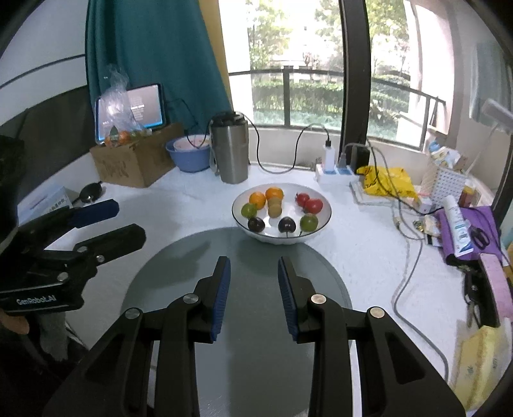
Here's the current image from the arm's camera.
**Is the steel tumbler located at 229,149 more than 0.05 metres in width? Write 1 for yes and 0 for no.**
1

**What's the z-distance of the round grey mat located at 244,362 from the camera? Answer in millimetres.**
166

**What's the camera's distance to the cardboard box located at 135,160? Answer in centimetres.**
44.1

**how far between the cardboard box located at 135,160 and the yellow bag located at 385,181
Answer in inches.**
23.8

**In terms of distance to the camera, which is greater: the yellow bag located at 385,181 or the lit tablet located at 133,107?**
lit tablet

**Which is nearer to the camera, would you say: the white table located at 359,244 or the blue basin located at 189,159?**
white table

